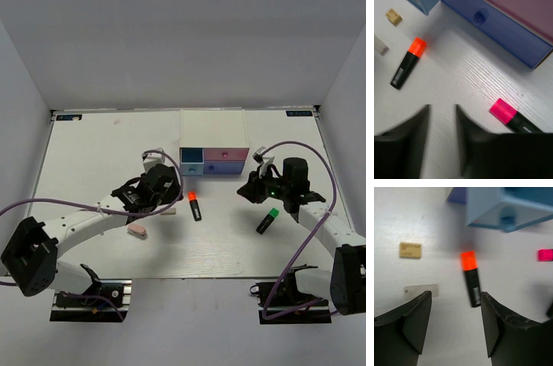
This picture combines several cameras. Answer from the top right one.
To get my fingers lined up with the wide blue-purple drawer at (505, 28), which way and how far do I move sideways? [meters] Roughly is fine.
0.08 right
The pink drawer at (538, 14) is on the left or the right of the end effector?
right
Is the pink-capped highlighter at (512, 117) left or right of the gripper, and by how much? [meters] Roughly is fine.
0.10 right
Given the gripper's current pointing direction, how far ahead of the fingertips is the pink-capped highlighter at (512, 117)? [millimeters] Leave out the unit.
24
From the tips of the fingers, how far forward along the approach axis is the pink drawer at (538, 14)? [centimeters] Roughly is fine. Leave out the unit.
7
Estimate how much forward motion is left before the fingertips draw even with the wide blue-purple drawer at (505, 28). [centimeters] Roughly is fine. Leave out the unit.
11
